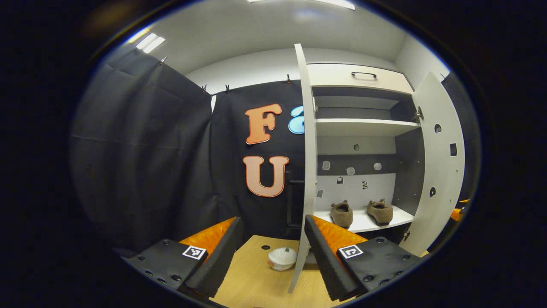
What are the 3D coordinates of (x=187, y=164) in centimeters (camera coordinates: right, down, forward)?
(-57.4, 6.5, 80.7)

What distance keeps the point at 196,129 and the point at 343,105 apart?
1.012 metres

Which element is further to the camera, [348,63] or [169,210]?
[169,210]

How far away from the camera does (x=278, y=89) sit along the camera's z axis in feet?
3.272

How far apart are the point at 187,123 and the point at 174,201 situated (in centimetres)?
62.4

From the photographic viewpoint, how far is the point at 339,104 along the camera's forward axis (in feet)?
2.056

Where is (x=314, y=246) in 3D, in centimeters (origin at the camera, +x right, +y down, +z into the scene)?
(3.7, 8.8, 8.9)

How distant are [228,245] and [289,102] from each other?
1016mm

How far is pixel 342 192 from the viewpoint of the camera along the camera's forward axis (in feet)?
2.202

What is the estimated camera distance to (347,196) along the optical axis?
66.1 cm

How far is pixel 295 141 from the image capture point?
0.871 meters

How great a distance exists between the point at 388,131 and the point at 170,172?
123.0 cm

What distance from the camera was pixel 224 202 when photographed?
0.954 meters

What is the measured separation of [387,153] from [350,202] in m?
0.396

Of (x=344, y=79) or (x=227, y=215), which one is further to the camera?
(x=227, y=215)

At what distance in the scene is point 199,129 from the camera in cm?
94.2

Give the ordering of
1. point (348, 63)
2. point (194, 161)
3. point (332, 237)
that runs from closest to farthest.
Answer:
point (332, 237), point (348, 63), point (194, 161)

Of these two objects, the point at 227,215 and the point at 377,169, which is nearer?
the point at 377,169

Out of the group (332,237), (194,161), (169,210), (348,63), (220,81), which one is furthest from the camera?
(220,81)

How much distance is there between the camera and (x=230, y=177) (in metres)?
1.007

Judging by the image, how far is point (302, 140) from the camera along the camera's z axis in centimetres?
85.6

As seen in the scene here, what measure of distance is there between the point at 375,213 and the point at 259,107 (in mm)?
1058

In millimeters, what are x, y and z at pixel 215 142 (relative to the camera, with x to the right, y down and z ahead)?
(-451, -129, 1024)
